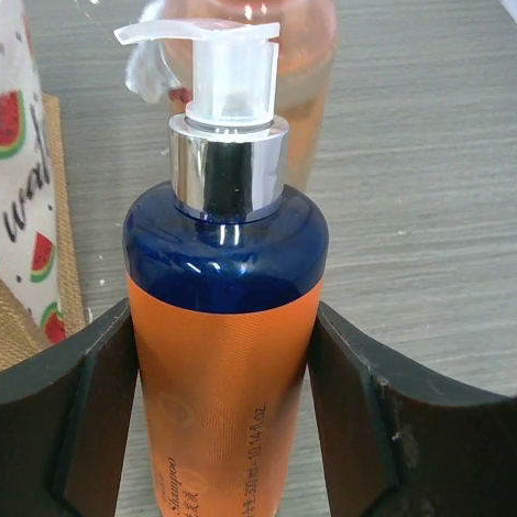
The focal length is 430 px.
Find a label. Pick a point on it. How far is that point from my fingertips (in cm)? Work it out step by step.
Where the fingertips would meet: pixel (223, 309), depth ~ 14.9 cm
Label: pixel (221, 374), depth ~ 10.9 cm
Forward = object depth - fingertip depth = 10.9 - 14.9 = -4.0 cm
Right of the fingertips ~ 0.0 cm
Down from the fingertips ~ 1.1 cm
Total distance = sqrt(forward**2 + right**2 + down**2) = sqrt((-4.0)**2 + 0.0**2 + 1.1**2) = 4.1 cm
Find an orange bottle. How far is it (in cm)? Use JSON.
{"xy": [305, 11], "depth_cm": 11.2}
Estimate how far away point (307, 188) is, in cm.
29.6
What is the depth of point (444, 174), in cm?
30.5
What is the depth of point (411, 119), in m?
0.33
